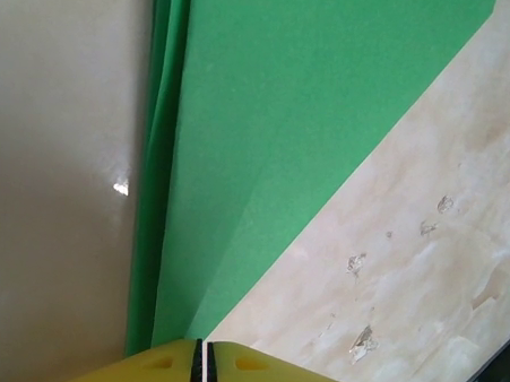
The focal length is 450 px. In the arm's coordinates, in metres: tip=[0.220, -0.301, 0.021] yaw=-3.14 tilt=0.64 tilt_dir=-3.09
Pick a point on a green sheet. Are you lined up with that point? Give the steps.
Green sheet: pixel (323, 26)
Going straight down, the gripper lands at: (183, 339)
Error right in the picture ≈ 0.032 m
Error up in the picture ≈ 0.065 m
Picture right, in the arm's axes = (cos(yaw), sin(yaw)) = (cos(-3.14), sin(-3.14)) = (-1.000, -0.002)
Picture up, in the arm's axes = (-sin(yaw), cos(yaw)) = (0.002, -1.000)
Move = error right × picture right + error up × picture up = 0.032 × (-1.000, -0.002) + 0.065 × (0.002, -1.000) = (-0.032, -0.065) m
New position = tip + move = (0.220, -0.301) + (-0.032, -0.065) = (0.188, -0.366) m
Distance to move = √((-0.032)² + (-0.065)²) = 0.072 m
Lined up (within 0.02 m)? 0.072 ≥ 0.02, so no
